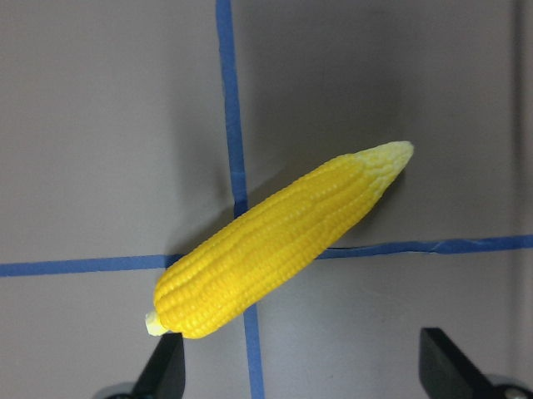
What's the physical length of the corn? The span of the corn along its longest direction is 19.8 centimeters.
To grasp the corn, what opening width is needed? The estimated width of the corn is 4.6 centimeters.
